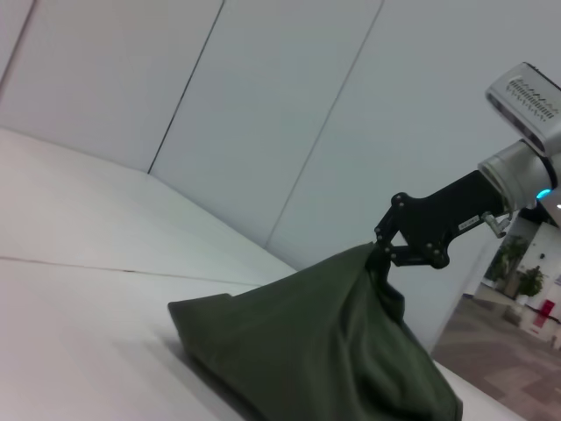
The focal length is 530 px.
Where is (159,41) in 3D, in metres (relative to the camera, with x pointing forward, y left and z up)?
(1.183, 0.253, 0.380)

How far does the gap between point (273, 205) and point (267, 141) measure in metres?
0.142

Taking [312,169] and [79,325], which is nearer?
[79,325]

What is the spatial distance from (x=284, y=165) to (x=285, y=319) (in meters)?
0.693

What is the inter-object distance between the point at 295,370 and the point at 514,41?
73.5 cm

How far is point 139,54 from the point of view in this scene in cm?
116.6

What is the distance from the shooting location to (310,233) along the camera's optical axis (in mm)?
1069

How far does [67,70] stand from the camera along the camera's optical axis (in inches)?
42.37

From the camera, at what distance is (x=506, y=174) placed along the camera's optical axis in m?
0.475

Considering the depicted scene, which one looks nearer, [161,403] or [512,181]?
[161,403]

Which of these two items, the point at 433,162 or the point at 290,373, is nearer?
the point at 290,373

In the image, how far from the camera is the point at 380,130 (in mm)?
1014

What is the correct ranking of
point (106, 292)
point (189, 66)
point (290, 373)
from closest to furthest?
1. point (290, 373)
2. point (106, 292)
3. point (189, 66)

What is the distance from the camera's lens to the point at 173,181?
128.5 cm

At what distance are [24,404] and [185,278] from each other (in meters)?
0.369

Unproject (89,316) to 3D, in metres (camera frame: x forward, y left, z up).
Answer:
(0.456, 0.157, -0.087)

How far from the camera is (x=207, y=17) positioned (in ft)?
4.067

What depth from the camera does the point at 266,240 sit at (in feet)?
3.687

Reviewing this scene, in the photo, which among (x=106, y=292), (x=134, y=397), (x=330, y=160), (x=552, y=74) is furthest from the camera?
(x=330, y=160)

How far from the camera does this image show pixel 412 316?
0.936 m

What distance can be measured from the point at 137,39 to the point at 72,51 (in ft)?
0.468

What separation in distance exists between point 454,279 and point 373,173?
0.801 feet

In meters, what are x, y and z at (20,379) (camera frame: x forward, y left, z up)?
(0.331, 0.156, -0.101)
